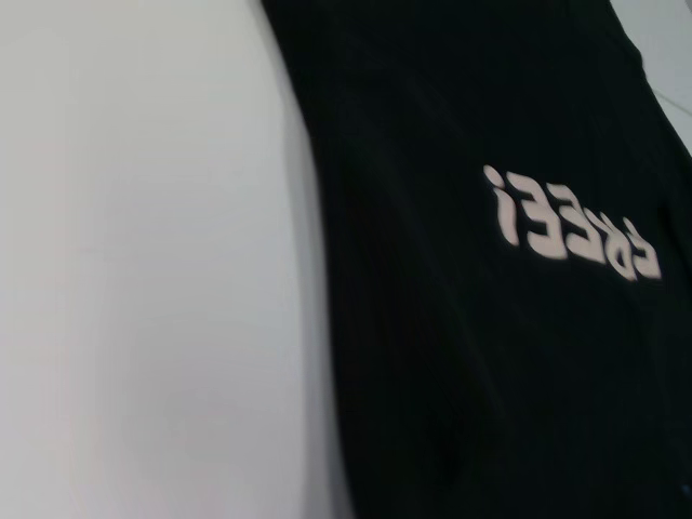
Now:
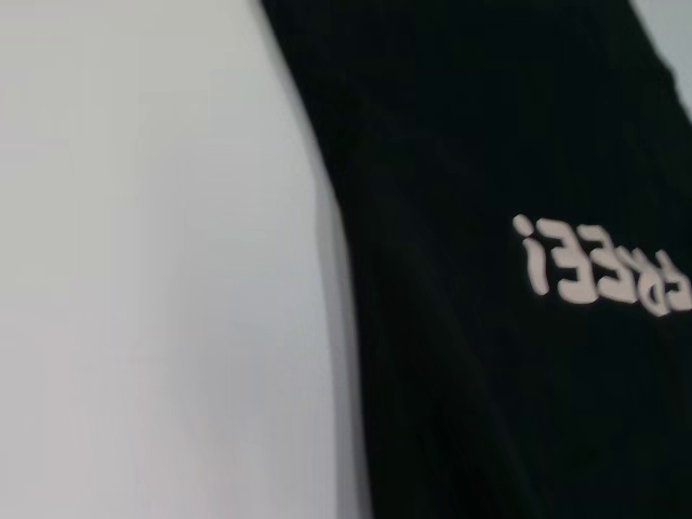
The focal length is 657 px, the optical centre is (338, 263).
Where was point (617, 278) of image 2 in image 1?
[586, 237]
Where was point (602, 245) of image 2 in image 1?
[572, 204]
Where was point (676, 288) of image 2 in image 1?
[643, 254]
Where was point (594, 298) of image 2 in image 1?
[562, 254]
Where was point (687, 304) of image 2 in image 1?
[653, 271]
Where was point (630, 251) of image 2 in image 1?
[597, 214]
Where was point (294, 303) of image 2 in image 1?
[258, 219]
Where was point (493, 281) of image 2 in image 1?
[464, 224]
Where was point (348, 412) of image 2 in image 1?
[313, 333]
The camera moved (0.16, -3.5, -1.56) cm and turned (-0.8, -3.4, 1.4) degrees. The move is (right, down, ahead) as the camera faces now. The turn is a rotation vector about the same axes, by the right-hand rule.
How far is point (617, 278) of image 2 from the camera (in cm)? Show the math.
In image 1: (586, 237)
Lens distortion: small
Without the rotation = (586, 237) rotated by (0.8, 3.4, -1.4) degrees = (631, 220)
Disparity in y = 220 - 278 = -58 px
Pixels from centre = 220 - 263 = -43 px
Depth = (focal length * move down - pixels from centre * move ahead) / disparity = (657 * (-3.5) - (-43) * (-1.56)) / (-58) = (-2299.5 - 67.08) / (-58) = -2366.58 / (-58) = 40.8 cm
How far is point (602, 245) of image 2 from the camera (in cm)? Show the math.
In image 1: (572, 204)
Lens distortion: small
Without the rotation = (572, 204) rotated by (0.8, 3.4, -1.4) degrees = (616, 187)
Disparity in y = 187 - 245 = -58 px
Pixels from centre = 187 - 263 = -76 px
Depth = (focal length * move down - pixels from centre * move ahead) / disparity = (657 * (-3.5) - (-76) * (-1.56)) / (-58) = (-2299.5 - 118.56) / (-58) = -2418.06 / (-58) = 41.7 cm
